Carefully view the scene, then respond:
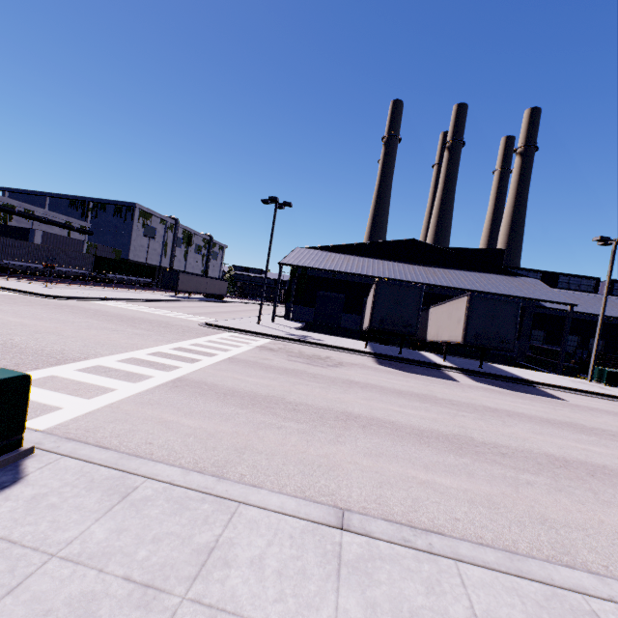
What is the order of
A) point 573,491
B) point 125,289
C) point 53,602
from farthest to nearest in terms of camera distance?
1. point 125,289
2. point 573,491
3. point 53,602

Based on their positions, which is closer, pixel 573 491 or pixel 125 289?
pixel 573 491

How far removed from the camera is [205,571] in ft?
9.23

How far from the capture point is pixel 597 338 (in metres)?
21.0

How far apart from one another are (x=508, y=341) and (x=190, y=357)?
610 inches

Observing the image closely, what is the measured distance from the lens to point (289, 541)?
10.9 feet

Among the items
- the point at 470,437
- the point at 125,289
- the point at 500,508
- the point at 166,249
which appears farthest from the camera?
the point at 166,249

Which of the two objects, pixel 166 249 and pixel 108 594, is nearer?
pixel 108 594

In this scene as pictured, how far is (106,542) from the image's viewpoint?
9.68 feet

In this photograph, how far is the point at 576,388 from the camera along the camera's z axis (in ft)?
56.4

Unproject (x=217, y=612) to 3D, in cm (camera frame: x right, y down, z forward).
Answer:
(-73, 243, 247)

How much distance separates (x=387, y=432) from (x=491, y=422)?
4285 mm

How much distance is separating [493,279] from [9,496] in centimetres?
3280

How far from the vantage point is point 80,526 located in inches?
121

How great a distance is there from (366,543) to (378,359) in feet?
49.4

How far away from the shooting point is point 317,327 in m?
33.4

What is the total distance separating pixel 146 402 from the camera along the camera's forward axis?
22.9 feet

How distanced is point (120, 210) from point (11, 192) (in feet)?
84.4

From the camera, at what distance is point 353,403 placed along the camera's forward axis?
9.25 meters

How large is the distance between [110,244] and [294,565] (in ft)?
233

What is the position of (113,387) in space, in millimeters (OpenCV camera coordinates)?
(-4758, 1915, 7520)

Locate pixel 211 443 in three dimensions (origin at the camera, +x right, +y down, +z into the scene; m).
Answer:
(-1.76, 2.44, 5.61)
